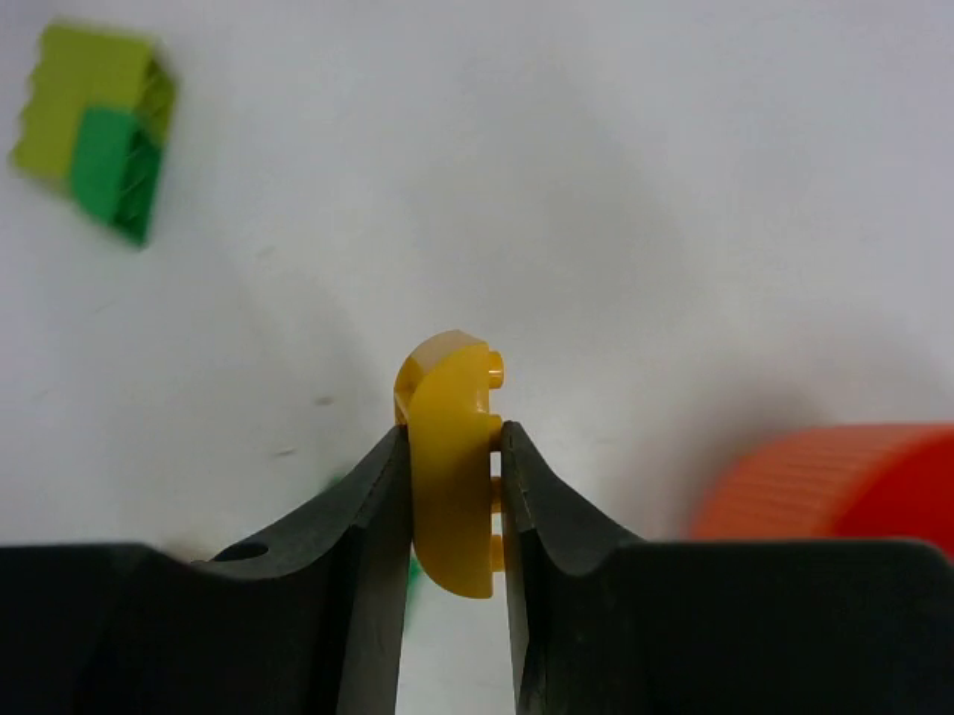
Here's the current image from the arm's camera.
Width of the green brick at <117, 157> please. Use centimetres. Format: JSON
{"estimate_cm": 3.1}
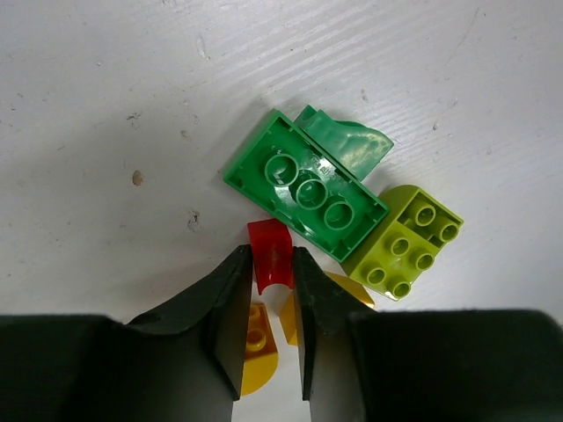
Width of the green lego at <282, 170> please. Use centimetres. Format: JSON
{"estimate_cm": 2.9}
